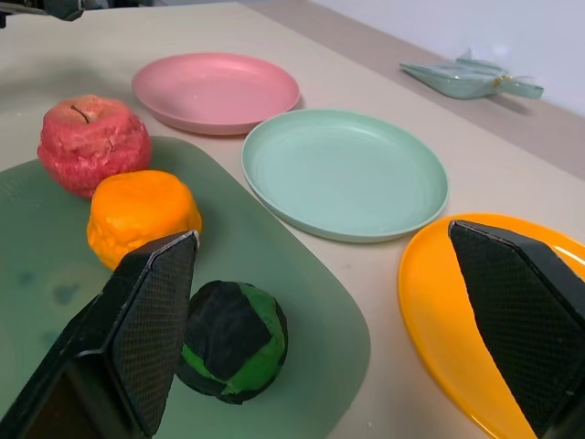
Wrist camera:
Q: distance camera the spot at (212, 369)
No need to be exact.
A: 164 millimetres
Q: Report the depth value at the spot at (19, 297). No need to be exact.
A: 228 millimetres
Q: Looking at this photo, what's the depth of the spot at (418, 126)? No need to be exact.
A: 452 millimetres
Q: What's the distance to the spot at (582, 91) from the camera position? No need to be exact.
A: 500 millimetres
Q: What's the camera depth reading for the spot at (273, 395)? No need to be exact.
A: 200 millimetres
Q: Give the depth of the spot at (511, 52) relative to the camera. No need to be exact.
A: 542 millimetres
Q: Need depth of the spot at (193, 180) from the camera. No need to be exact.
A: 325 millimetres
